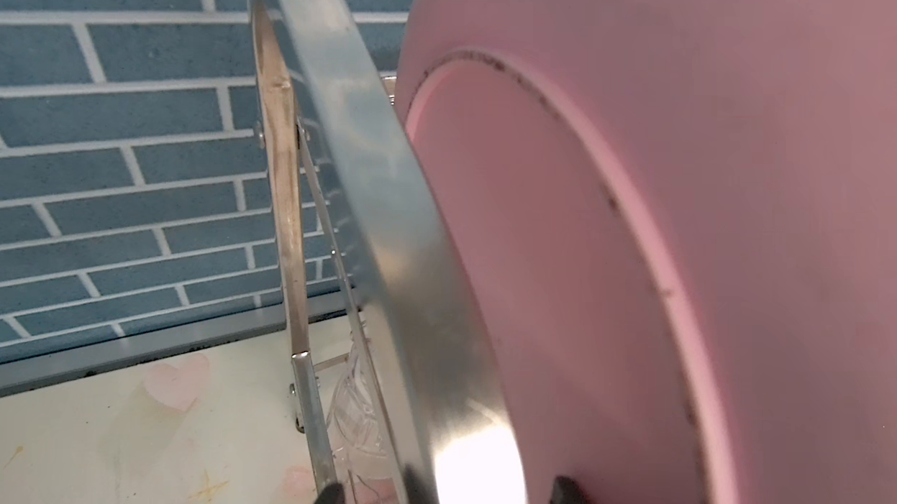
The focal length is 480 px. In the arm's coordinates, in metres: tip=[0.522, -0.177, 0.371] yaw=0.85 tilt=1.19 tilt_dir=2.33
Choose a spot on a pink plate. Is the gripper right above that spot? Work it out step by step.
Pink plate: pixel (821, 124)
Spot straight below the gripper: (441, 502)
Gap right in the picture ~ 0.020 m
Gap up in the picture ~ 0.015 m
Picture right, in the arm's axes = (cos(yaw), sin(yaw)) = (cos(0.85), sin(0.85)) = (0.660, 0.751)
Picture up, in the arm's axes = (-sin(yaw), cos(yaw)) = (-0.751, 0.660)
Move = gap right * picture right + gap up * picture up = 0.020 * (0.660, 0.751) + 0.015 * (-0.751, 0.660) = (0.002, 0.025) m
Goal = tip + move = (0.522, -0.177) + (0.002, 0.025) = (0.524, -0.152) m
Distance to move = sqrt(0.002**2 + 0.025**2) = 0.025 m
Lined up (within 0.02 m)? 0.025 >= 0.02, so no
